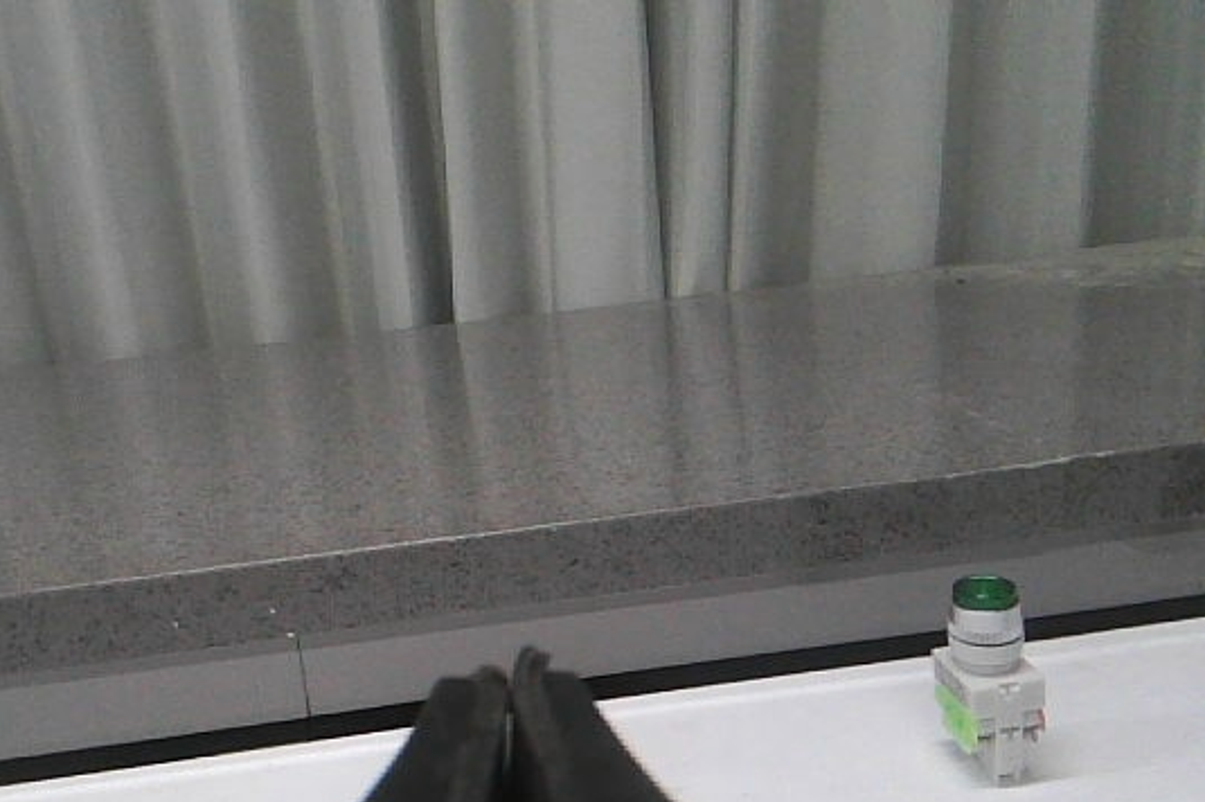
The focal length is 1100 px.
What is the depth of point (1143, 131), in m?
1.154
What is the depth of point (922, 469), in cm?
53.5
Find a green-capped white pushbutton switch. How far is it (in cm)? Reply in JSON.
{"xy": [985, 708], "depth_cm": 43.8}
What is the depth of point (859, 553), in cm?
53.5
